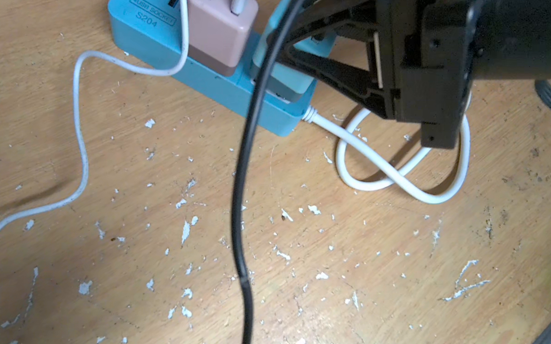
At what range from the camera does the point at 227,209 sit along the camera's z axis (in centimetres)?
22.8

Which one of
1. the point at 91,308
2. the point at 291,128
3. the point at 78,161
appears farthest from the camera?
the point at 291,128

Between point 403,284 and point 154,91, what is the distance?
0.816 ft

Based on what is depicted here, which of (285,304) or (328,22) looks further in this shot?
(285,304)

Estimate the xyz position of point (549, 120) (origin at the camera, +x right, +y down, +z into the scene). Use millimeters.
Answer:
(299, -51, 394)

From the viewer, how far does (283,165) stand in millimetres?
256

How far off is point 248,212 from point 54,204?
13.4cm

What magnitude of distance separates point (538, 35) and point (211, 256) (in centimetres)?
19.1

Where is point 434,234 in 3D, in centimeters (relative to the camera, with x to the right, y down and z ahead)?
(13.8, 5.4, 29.3)

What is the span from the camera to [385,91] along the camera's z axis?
14.8cm

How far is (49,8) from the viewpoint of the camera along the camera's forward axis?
8.67 inches

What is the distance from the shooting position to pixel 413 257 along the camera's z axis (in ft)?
0.91

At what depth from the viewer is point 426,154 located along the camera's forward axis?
11.65 inches

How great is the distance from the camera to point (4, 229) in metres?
0.17

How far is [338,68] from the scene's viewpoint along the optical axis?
0.17 metres

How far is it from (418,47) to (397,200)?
0.586 ft

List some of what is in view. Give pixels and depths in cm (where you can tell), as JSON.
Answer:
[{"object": "blue power strip", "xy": [211, 85], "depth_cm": 23.3}, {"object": "black cable", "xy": [237, 205]}]

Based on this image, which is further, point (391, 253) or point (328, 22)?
point (391, 253)
